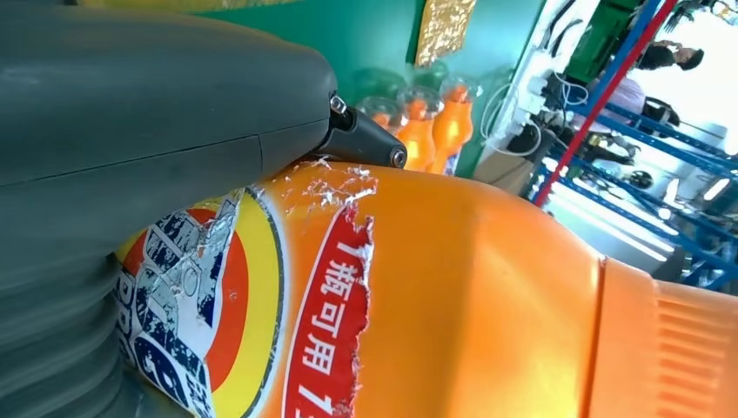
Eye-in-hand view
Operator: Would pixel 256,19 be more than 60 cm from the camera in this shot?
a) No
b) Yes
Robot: a
